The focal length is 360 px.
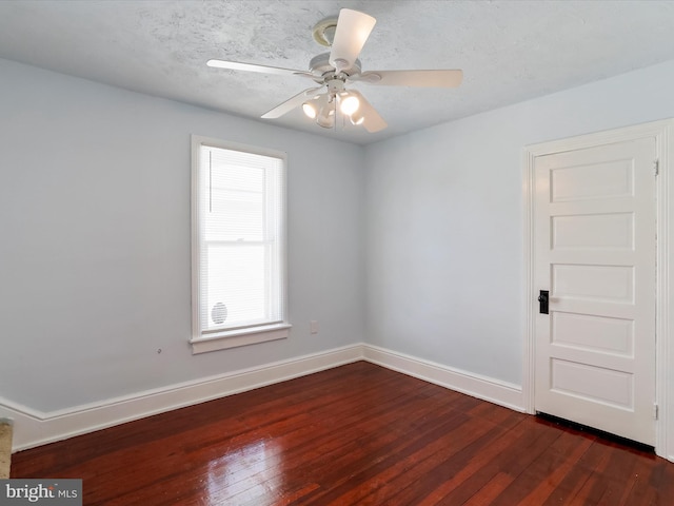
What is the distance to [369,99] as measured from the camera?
300cm

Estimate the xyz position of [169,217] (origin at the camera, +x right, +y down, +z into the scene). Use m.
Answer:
(-1.41, -0.30, 3.02)

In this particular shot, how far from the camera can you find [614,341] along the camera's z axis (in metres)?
2.55

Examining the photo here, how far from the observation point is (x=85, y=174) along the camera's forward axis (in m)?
2.63

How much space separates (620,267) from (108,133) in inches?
152

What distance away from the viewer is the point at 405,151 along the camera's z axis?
3.91 metres

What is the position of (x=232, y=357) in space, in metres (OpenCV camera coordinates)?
(-0.98, 0.98, 3.36)

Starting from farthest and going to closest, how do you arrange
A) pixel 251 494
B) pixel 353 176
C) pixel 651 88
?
pixel 353 176 > pixel 651 88 > pixel 251 494

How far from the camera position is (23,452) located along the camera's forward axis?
235 cm

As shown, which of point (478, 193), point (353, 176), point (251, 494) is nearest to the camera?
point (251, 494)

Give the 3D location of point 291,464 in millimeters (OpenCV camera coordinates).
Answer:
(-286, 1320, 2250)

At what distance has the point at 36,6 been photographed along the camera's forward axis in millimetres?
1811

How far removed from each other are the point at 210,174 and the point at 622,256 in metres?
3.32

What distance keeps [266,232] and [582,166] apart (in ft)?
9.09

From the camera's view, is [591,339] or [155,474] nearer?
[155,474]

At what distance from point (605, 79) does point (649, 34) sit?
56cm

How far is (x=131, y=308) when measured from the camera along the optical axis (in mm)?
2832

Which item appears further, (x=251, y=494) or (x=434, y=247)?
(x=434, y=247)

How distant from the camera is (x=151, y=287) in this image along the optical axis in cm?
293

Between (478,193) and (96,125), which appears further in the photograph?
(478,193)

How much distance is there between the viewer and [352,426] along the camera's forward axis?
273cm

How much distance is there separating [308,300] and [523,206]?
2.28 meters

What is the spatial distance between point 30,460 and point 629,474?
3678 millimetres
